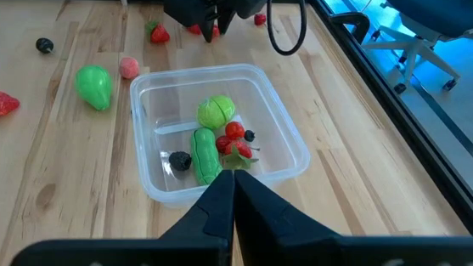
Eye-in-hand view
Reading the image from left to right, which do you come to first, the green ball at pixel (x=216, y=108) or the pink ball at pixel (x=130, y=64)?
the pink ball
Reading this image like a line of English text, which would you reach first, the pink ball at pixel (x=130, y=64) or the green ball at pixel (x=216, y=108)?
the pink ball
